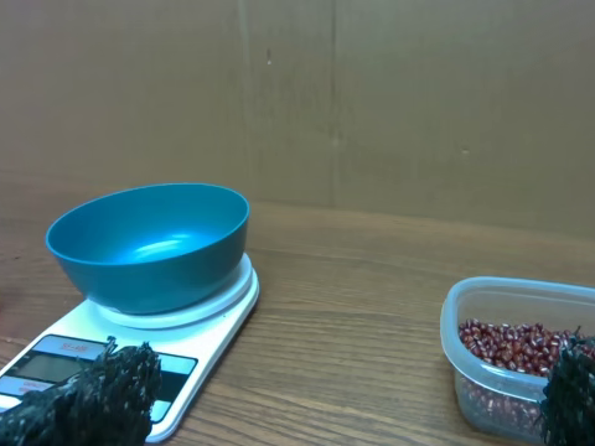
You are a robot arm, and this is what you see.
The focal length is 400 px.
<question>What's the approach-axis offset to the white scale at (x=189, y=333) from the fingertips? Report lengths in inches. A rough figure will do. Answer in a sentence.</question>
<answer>The fingertips would draw level with the white scale at (x=189, y=333) after a forward move of 8 in.</answer>
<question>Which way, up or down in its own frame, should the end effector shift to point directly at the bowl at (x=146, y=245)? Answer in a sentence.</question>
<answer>To aim directly at the bowl at (x=146, y=245), the end effector must shift, in its own frame, down.</answer>
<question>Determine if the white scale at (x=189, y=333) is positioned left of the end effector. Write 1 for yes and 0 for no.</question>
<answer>1</answer>
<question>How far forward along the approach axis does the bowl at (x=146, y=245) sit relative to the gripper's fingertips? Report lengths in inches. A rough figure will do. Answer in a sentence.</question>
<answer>The axial distance from the jaws to the bowl at (x=146, y=245) is 12 in.</answer>
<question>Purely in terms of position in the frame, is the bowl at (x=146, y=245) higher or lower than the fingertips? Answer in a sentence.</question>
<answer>The bowl at (x=146, y=245) is higher in the frame.</answer>
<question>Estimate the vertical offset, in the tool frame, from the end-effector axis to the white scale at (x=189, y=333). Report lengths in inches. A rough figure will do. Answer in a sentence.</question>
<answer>The TCP, moving up or down in the tool frame to center on the white scale at (x=189, y=333), needs to go 6 in down.</answer>
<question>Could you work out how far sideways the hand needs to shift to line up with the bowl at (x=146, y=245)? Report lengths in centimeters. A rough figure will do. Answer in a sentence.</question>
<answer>The lateral shift required before the jaws line up with the bowl at (x=146, y=245) is 22 cm to the left.</answer>
